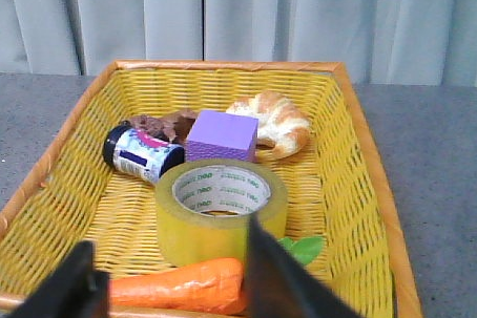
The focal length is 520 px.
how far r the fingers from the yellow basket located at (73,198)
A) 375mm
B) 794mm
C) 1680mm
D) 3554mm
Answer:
A) 375mm
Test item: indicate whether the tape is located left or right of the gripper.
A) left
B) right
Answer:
B) right
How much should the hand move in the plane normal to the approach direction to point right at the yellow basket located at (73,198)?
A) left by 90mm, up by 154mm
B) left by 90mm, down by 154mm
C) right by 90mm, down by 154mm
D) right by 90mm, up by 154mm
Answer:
B) left by 90mm, down by 154mm
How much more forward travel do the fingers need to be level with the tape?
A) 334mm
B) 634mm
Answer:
A) 334mm
